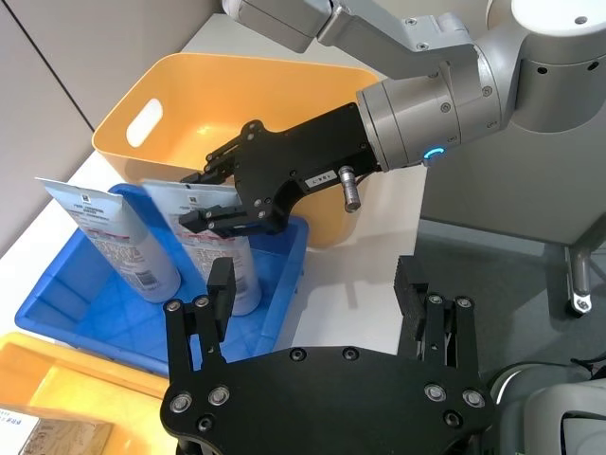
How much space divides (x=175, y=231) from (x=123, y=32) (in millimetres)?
422

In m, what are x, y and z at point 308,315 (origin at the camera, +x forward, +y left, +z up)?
(0.385, -0.006, -0.090)

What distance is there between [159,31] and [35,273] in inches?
17.48

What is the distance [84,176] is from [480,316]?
1.214 metres

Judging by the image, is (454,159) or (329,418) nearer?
(329,418)

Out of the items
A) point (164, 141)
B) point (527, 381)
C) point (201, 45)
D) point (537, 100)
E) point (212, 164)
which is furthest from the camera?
point (527, 381)

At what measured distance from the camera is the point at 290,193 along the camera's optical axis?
0.241 meters

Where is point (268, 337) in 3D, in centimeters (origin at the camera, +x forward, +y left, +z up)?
(30.5, 2.7, -9.0)

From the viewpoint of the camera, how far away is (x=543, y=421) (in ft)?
2.328

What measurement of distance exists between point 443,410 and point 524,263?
1476 mm

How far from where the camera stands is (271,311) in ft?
1.042

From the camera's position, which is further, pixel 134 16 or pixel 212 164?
pixel 134 16

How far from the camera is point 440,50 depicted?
0.177 meters

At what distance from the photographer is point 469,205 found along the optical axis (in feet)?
4.043

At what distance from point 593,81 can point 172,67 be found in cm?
43.2

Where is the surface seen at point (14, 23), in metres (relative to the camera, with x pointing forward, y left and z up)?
(0.402, 0.313, 0.223)

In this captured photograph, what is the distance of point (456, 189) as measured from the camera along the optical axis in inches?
46.63

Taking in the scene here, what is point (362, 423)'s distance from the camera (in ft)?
0.323

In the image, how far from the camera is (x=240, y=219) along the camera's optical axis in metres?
0.243

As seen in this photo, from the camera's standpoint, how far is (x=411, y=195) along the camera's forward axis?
1.536 ft

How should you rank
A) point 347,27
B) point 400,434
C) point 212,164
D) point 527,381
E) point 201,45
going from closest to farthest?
point 400,434
point 347,27
point 212,164
point 201,45
point 527,381

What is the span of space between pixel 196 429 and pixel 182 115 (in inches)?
18.98

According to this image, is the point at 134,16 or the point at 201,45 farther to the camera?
the point at 201,45
